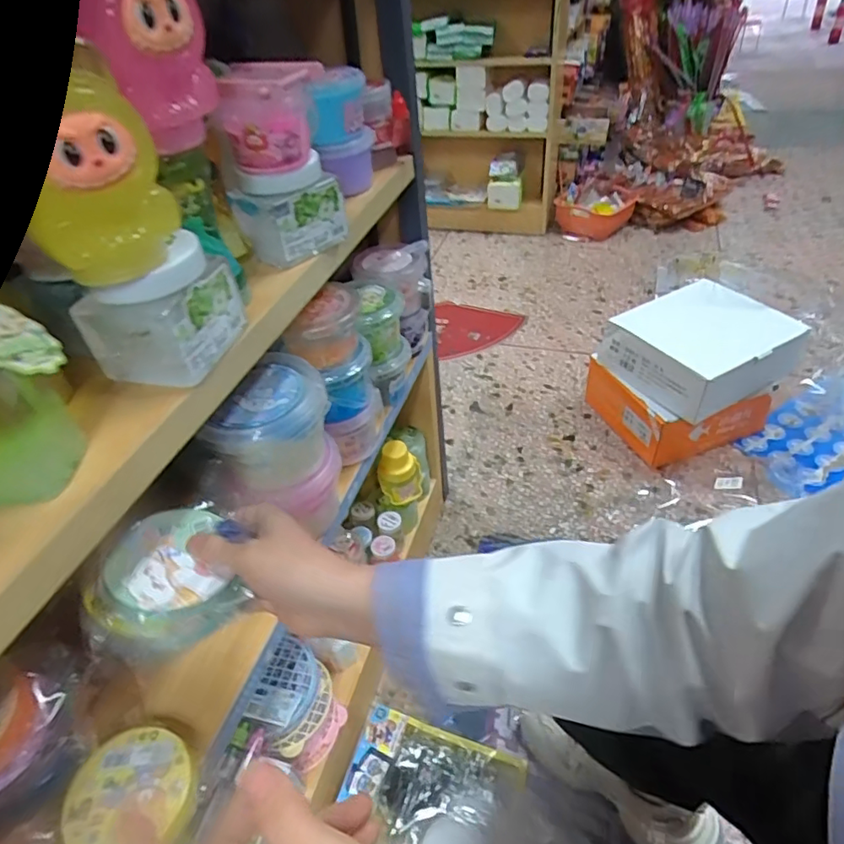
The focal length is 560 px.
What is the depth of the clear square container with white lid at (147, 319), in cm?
36.5
